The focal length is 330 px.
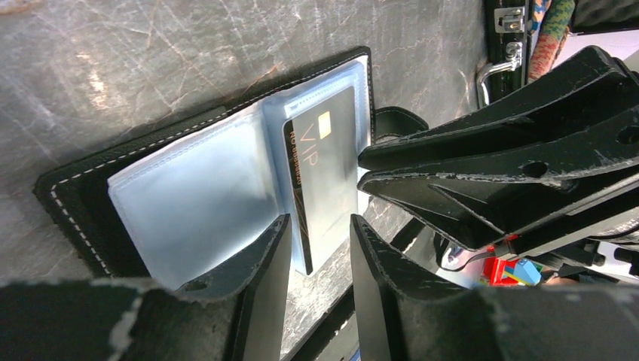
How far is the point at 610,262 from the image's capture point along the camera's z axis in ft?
1.085

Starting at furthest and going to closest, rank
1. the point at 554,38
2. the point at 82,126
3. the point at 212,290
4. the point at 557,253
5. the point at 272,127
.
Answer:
the point at 554,38, the point at 557,253, the point at 272,127, the point at 82,126, the point at 212,290

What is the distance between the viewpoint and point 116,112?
0.095 meters

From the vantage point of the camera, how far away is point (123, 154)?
94mm

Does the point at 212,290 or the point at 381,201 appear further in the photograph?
the point at 381,201

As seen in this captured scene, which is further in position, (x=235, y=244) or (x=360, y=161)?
(x=360, y=161)

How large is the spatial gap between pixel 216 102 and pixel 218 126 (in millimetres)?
11

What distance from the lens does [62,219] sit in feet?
0.286

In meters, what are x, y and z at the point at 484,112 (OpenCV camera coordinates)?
(0.082, -0.036, 0.166)

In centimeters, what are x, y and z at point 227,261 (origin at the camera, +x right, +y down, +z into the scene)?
(-2.7, 2.2, 9.2)

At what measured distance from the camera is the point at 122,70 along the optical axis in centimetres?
9.3

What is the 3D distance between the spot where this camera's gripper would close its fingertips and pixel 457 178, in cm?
6.8

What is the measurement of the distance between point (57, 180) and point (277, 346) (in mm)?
78

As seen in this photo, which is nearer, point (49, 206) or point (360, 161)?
point (49, 206)

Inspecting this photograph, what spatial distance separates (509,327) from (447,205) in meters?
0.157

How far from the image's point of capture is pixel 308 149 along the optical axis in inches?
5.60

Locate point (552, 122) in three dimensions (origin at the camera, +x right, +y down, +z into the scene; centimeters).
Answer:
(11.0, -2.9, 15.6)

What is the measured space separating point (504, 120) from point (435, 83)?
124 millimetres

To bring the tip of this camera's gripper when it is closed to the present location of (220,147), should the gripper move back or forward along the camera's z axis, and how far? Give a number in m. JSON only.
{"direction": "back", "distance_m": 0.033}

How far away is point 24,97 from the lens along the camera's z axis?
0.079 metres

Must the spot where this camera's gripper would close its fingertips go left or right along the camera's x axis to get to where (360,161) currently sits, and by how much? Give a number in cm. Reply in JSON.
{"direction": "right", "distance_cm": 2.2}

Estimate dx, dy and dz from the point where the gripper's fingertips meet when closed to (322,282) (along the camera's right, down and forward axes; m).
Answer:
(0.000, 0.049, 0.069)

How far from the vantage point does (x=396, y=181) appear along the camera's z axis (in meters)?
0.165

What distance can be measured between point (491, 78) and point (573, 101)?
0.826 ft

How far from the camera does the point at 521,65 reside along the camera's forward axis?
1.101ft

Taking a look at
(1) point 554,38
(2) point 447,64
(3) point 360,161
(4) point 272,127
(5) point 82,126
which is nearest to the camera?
(5) point 82,126

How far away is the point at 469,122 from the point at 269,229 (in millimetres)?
115
